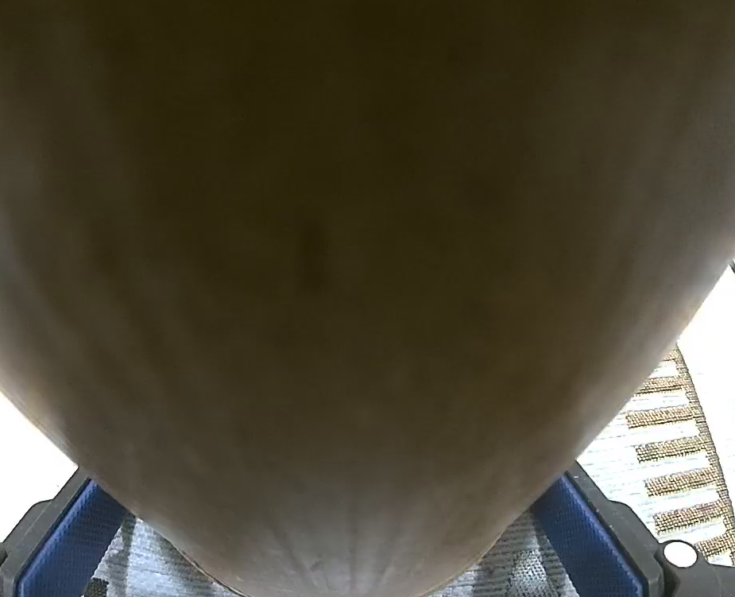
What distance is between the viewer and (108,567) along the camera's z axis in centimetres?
9.5

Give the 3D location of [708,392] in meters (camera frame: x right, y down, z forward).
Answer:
(0.113, 0.030, 0.130)

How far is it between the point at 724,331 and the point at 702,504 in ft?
0.232

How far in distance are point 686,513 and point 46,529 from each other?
0.507 feet

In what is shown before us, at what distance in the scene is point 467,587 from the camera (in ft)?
0.323

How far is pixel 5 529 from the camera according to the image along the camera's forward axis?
0.312ft

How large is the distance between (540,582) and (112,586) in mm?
104

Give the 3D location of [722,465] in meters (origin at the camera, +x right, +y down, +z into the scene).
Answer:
(0.110, 0.050, 0.114)

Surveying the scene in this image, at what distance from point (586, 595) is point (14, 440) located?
0.514 ft

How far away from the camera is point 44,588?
5.8cm

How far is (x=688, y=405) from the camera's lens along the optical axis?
12.7 cm

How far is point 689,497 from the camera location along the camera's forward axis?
0.355 feet

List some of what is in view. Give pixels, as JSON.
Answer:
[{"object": "brown cylindrical utensil holder", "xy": [298, 134]}]

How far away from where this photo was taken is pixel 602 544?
78 millimetres

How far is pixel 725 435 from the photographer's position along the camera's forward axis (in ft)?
0.393
